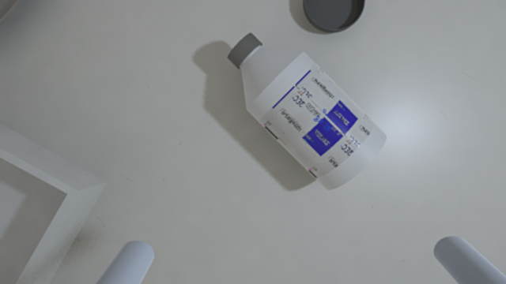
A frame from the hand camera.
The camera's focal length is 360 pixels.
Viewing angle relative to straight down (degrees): 3
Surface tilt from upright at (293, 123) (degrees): 57
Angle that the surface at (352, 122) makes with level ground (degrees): 24
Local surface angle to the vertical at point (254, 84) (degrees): 36
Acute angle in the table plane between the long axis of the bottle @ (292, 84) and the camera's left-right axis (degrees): 45
